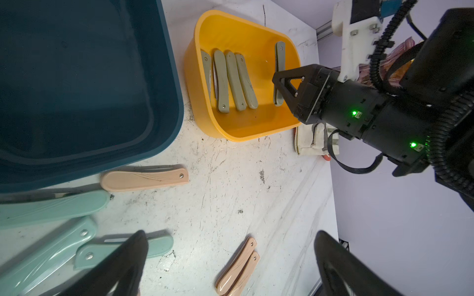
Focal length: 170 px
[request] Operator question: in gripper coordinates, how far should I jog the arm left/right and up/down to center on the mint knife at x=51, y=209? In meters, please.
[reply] Aligning the claw with the mint knife at x=51, y=209 in the tool frame takes 0.168 m to the left and 0.030 m down.
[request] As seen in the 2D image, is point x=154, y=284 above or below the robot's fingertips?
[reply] In the 2D image, point x=154, y=284 is below the robot's fingertips.
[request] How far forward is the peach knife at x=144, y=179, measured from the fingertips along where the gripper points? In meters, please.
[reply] Roughly 0.102 m ahead of the tips.
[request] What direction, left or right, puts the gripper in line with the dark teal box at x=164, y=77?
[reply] left
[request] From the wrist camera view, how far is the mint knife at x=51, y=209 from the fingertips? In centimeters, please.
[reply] 17.8 cm from the fingertips.
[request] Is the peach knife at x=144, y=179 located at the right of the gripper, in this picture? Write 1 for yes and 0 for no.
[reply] 0
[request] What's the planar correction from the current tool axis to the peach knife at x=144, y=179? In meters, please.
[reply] It's 0.108 m to the left and 0.037 m down.
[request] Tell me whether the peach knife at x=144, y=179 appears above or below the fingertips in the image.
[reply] In the image, the peach knife at x=144, y=179 is above the fingertips.
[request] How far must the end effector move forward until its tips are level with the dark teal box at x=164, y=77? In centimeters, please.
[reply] Roughly 13.6 cm.
